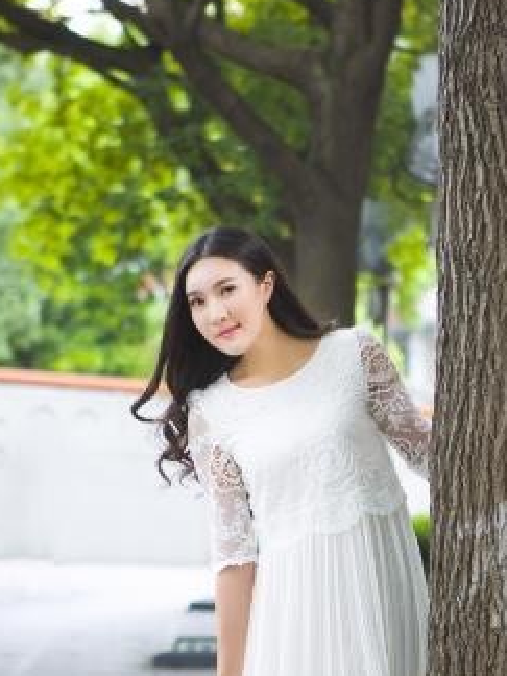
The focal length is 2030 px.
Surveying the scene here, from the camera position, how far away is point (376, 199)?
1743 cm

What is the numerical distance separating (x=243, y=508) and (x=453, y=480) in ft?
2.82

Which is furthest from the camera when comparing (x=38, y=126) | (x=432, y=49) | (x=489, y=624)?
(x=38, y=126)

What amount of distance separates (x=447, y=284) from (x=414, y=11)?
1380 cm

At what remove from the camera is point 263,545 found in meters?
4.80

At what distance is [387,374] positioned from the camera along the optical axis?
484cm

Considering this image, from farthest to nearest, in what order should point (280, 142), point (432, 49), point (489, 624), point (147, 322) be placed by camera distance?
point (147, 322) → point (432, 49) → point (280, 142) → point (489, 624)

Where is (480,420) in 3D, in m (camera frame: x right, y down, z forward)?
(0.46, 0.17, 4.10)

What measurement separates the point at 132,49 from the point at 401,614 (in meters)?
11.0

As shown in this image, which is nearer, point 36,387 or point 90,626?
point 90,626

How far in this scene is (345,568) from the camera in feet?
15.5

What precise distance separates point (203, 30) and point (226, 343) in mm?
8347

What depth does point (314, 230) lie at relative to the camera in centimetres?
1308

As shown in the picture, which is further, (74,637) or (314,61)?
(74,637)

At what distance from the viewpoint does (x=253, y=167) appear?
1506cm

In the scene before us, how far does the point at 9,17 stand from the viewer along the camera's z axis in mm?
14594

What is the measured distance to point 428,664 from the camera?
420cm

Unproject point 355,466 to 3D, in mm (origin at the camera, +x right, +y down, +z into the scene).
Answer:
(239, 300, 4753)

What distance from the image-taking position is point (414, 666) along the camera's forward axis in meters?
4.83

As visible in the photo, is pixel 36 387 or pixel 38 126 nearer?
pixel 38 126

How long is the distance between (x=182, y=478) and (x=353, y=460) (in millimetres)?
577

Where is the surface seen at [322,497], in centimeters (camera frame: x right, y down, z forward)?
(16, 37, 473)

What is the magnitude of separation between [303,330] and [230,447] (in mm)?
341
